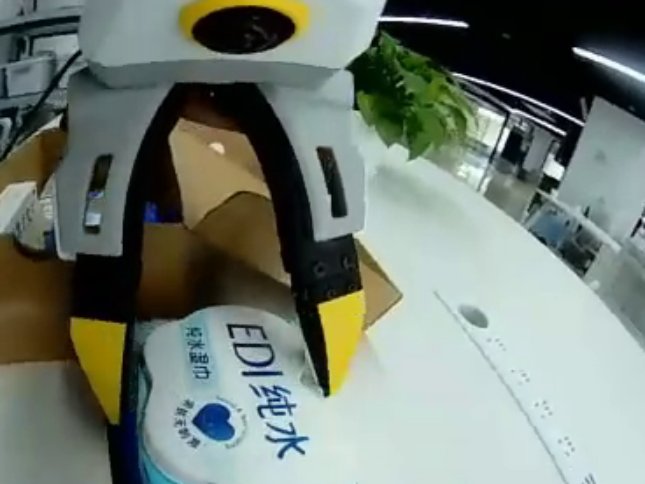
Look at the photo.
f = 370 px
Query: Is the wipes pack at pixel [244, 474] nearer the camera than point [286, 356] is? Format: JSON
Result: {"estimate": true}
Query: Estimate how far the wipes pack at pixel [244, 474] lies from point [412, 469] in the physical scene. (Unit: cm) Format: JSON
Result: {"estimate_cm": 13.9}
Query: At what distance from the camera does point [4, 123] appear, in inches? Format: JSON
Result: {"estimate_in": 56.1}
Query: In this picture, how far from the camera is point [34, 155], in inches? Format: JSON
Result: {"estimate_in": 12.2}
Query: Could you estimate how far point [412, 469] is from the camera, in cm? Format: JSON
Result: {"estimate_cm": 18.6}
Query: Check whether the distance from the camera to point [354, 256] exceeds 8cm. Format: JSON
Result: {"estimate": true}
